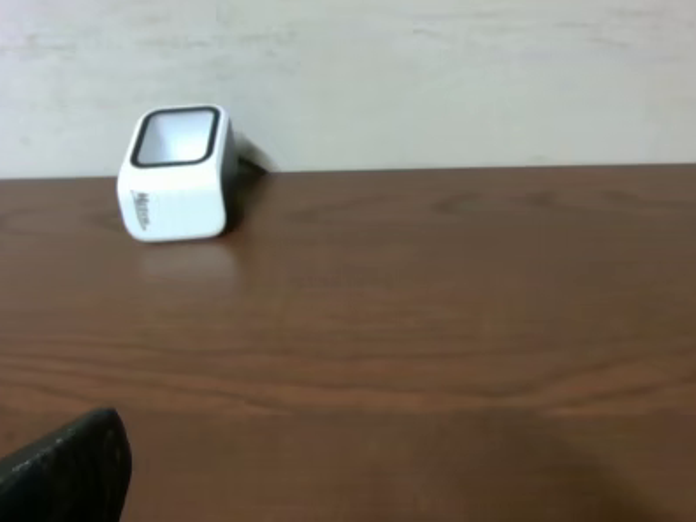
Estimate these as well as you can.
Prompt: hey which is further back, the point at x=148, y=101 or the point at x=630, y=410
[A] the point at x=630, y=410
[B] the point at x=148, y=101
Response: B

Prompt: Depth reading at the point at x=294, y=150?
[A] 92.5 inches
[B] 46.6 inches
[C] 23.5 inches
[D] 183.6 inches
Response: C

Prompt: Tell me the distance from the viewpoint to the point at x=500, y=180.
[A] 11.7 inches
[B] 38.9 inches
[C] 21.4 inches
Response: C

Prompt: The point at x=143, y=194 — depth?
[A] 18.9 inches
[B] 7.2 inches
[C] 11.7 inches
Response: A

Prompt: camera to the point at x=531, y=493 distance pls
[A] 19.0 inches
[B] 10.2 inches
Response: B

